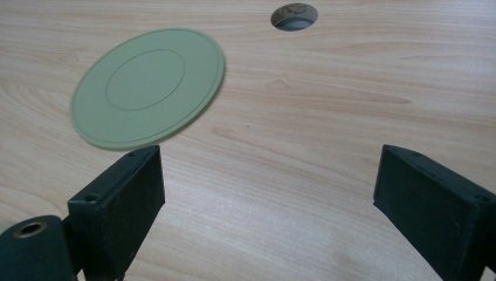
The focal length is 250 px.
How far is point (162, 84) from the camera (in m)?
0.249
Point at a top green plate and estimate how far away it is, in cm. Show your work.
Position in the image: (146, 89)
Opposite edges: (73, 126), (221, 52)
Apparent size = √((221 − 73)² + (126 − 52)²) = 165 px
Actual size ≈ 15.9 cm
Distance from the camera = focal length × actual size ÷ apparent size = 250 × 15.9 ÷ 165 = 24.1 cm
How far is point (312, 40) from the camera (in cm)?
24.6
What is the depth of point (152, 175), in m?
0.089
